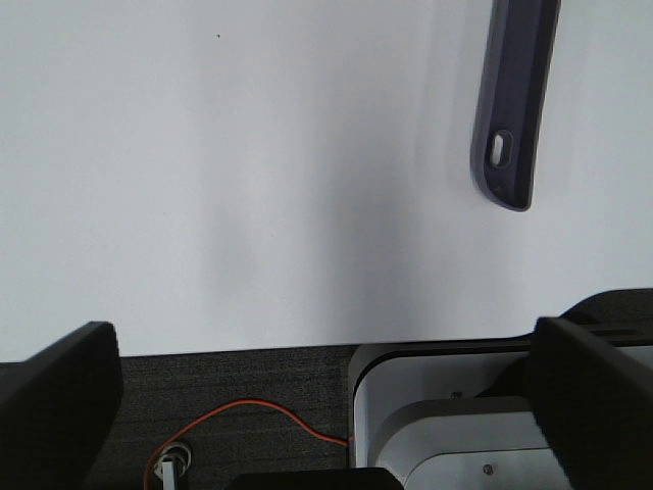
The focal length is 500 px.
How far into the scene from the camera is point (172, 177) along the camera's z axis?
0.956 ft

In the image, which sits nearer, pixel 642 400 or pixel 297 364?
pixel 642 400

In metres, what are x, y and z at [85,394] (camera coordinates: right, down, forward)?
(-0.049, 0.035, 0.103)

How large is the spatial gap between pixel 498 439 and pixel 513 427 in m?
0.02

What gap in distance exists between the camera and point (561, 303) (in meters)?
0.30

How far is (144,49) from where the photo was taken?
285mm

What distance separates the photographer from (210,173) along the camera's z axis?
29.2cm

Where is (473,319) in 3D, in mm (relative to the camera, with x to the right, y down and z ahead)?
(90, 58, 304)

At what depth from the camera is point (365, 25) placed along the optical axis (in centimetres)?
28.8

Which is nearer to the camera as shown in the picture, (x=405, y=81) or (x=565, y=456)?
(x=565, y=456)

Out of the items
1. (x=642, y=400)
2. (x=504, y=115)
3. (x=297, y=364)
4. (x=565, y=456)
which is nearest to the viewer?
(x=642, y=400)

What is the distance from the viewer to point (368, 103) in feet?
0.96

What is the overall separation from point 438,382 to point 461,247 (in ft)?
1.30

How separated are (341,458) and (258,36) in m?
0.91

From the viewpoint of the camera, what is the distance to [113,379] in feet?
0.38

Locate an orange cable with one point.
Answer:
[251,401]

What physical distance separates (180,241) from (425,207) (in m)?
0.15

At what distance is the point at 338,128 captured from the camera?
11.50 inches
